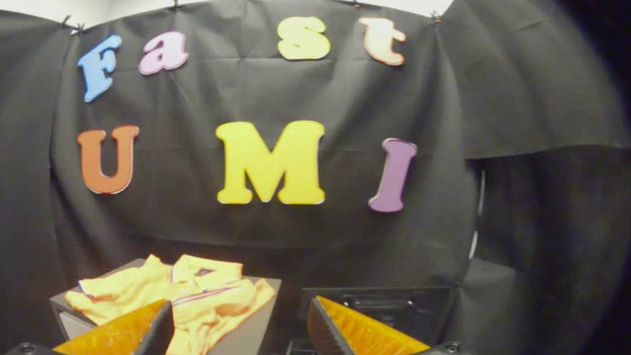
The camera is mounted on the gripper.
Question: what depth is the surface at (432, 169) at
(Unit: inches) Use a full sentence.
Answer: As far as I can tell, the surface at (432, 169) is 36.6 inches from the camera.

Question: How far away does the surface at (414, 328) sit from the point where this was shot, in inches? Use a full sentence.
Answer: From the viewpoint of this photo, the surface at (414, 328) is 19.6 inches away.

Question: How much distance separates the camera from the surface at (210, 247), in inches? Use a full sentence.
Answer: Seen from the camera, the surface at (210, 247) lies at a depth of 34.7 inches.

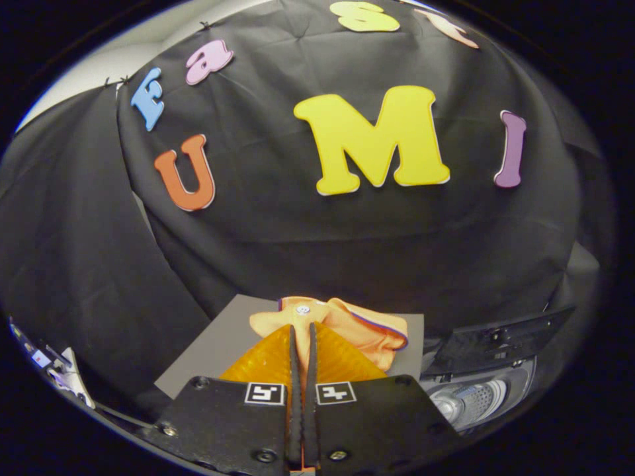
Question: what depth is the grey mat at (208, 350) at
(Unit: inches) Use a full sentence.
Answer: As far as I can tell, the grey mat at (208, 350) is 11.1 inches from the camera.

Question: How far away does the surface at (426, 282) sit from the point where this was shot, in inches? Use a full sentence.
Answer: From the viewpoint of this photo, the surface at (426, 282) is 28.2 inches away.

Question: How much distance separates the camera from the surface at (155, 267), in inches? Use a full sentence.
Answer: Seen from the camera, the surface at (155, 267) lies at a depth of 29.5 inches.

